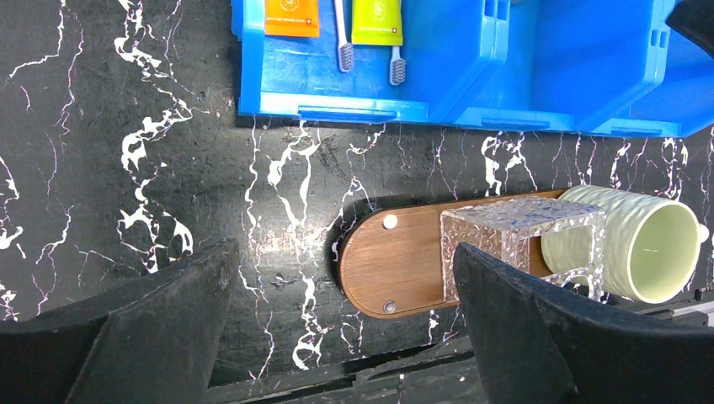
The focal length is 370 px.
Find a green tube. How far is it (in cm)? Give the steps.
Location: (380, 27)
Edges: (353, 23), (402, 23)
Apparent size = 402 − 353 = 49 px
Physical size ≈ 4.2 cm
Depth = focal length × physical size ÷ apparent size = 370 × 4.2 ÷ 49 = 31.7 cm
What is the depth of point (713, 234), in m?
0.52
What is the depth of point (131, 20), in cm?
25.7
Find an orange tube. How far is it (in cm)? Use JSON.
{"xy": [295, 16], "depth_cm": 27.6}
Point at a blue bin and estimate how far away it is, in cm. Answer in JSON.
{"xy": [529, 65], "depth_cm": 37.0}
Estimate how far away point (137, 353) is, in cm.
8.0
